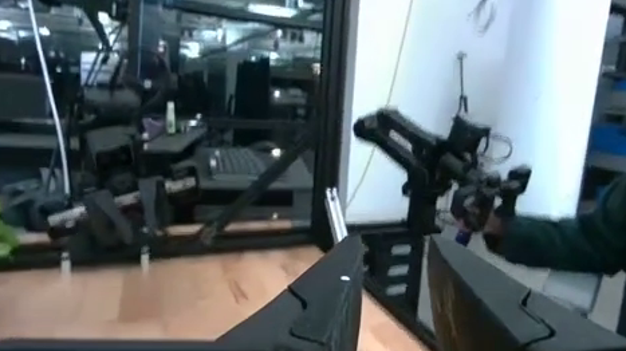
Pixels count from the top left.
closest to cam between point (449, 77) and point (204, 212)?
Answer:
point (204, 212)
Range to point (556, 74), in m?
Answer:
roughly 2.91 m
Which has the lower depth value, point (271, 215) or point (531, 131)?
Answer:
point (271, 215)
Let me know the depth of point (444, 26). In m, please.
Answer:
roughly 3.15 m
